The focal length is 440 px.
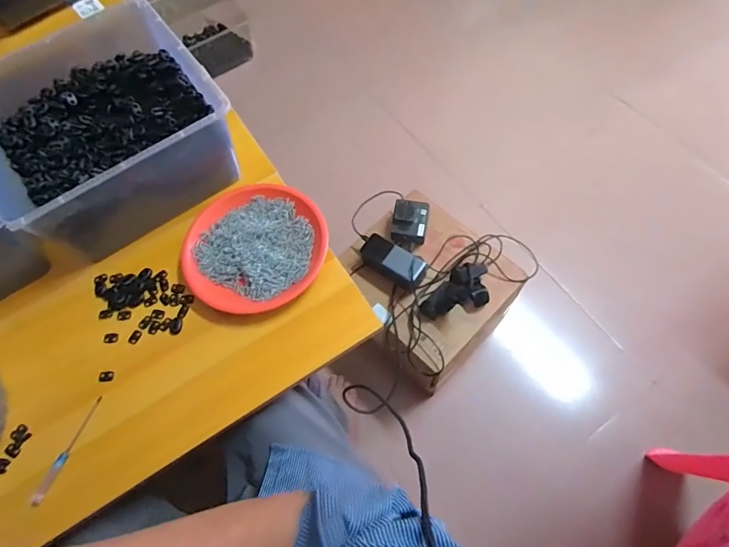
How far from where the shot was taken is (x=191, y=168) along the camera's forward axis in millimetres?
630

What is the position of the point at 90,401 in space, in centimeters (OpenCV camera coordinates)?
(-33.6, 15.7, 54.6)

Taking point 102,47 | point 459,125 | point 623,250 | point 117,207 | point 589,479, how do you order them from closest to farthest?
point 117,207 → point 102,47 → point 589,479 → point 623,250 → point 459,125

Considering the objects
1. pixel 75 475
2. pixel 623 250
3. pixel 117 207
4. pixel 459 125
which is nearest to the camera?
pixel 75 475

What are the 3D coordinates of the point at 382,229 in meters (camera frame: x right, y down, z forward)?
(0.039, -0.095, 0.934)

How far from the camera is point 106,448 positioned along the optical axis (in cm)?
52.0

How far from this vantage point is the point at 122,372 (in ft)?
1.84

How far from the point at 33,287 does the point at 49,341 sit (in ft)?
0.32

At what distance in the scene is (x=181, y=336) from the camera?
1.882 ft

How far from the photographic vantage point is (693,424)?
2.883ft

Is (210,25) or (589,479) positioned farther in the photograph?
(210,25)

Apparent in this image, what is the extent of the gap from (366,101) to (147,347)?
1179 millimetres

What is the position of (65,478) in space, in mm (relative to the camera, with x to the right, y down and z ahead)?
(-342, 235, 510)

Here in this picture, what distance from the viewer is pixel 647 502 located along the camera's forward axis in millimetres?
888

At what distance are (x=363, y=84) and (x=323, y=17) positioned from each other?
0.30m

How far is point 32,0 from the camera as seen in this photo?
874 mm

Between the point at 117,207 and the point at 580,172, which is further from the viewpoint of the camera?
the point at 580,172

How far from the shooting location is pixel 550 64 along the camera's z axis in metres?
1.45

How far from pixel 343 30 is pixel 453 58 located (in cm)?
39.9

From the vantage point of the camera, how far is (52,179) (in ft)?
1.99

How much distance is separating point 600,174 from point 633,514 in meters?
0.85

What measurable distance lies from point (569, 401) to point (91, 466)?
99.6 centimetres

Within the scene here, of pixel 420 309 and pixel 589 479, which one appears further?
pixel 589 479
